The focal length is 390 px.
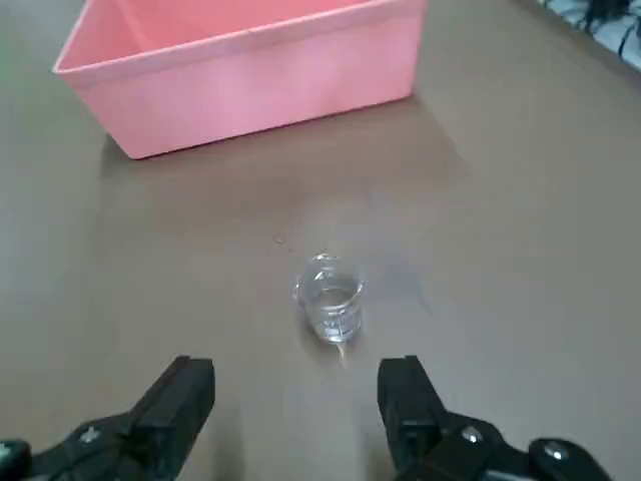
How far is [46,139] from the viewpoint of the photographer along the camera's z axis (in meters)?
0.44

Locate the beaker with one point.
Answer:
(333,302)

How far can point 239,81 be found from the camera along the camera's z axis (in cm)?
34.4

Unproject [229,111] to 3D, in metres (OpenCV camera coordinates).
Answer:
(-0.089, -0.127, 0.368)

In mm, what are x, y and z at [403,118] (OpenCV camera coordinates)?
(78, -124, 382)

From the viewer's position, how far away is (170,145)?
38.7cm

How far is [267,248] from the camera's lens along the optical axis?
30.5 cm

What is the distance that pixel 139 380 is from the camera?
252mm

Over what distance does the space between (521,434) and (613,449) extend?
4.3 centimetres

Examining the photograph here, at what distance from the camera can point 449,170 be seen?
0.33 m

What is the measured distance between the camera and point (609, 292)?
0.25m

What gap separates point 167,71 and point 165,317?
20.4 cm

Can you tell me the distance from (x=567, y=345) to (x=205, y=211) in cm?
28.6

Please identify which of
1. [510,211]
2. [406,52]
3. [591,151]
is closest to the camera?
[510,211]

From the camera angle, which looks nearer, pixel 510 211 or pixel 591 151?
pixel 510 211

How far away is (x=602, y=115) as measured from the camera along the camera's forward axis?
1.141 ft

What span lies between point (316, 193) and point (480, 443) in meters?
0.27

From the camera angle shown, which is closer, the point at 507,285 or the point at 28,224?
the point at 507,285
